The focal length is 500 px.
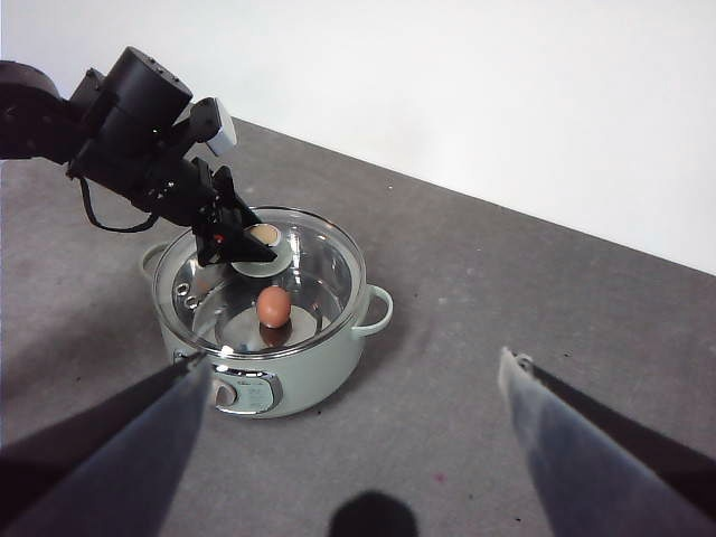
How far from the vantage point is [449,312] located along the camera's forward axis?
0.730m

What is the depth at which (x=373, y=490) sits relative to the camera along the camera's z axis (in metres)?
0.547

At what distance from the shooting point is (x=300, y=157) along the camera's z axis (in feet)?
3.245

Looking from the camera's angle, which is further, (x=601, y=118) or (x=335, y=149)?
(x=335, y=149)

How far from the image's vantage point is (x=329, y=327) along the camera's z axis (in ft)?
1.771

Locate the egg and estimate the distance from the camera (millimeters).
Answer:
(273,305), 604 millimeters

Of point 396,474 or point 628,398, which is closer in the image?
point 396,474

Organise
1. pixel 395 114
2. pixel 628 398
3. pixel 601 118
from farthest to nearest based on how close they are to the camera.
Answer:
pixel 395 114
pixel 601 118
pixel 628 398

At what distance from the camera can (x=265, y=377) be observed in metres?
0.514

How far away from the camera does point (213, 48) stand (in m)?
0.988

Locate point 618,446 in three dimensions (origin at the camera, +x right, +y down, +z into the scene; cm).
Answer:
(4.3, 3.1, 8.6)

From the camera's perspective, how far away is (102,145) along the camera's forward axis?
409mm

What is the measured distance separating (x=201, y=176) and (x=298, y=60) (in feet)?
1.759

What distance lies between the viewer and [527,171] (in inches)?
34.02

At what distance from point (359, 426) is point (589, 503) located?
52.6 cm

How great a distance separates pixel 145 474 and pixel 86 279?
731mm

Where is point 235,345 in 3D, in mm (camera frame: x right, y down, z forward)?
(-168, 100, 644)

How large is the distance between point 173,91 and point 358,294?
11.09 inches
